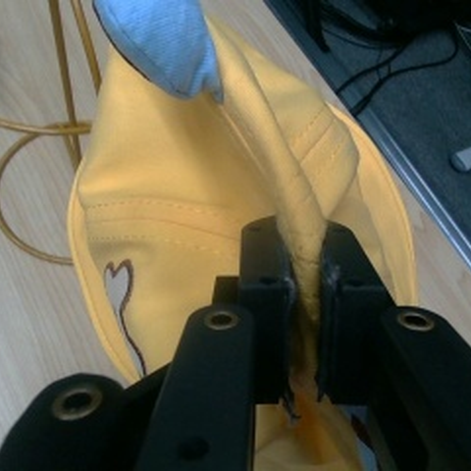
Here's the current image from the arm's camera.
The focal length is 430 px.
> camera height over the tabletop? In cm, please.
about 37.5 cm
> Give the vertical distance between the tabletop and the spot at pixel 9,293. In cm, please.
about 0.0 cm
